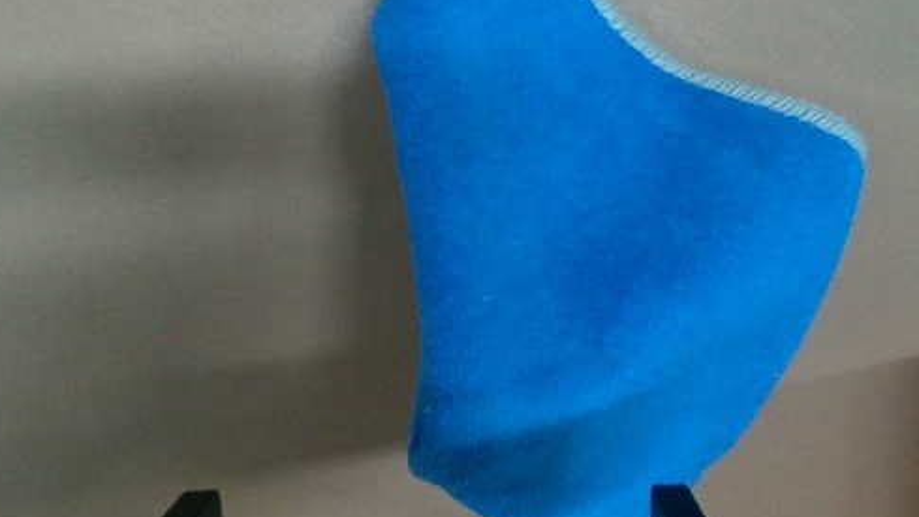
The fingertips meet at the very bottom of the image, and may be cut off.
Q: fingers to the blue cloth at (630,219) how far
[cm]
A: Approximately 8.3 cm.
